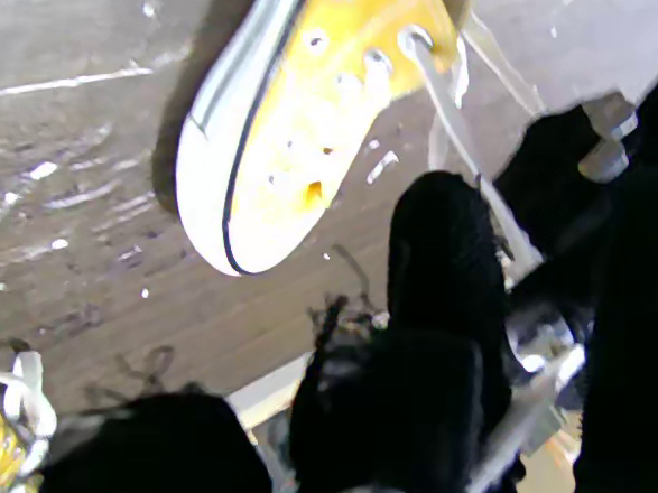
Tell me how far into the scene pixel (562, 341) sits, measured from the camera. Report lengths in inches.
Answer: Approx. 5.7 in.
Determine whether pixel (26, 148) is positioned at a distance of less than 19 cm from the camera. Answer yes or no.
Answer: No.
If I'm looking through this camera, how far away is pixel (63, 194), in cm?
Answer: Approx. 27.5 cm.
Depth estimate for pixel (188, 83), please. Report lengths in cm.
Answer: Approx. 26.8 cm.
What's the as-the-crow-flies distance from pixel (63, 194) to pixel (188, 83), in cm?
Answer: Approx. 7.0 cm.
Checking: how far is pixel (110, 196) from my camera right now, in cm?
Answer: Approx. 29.3 cm.
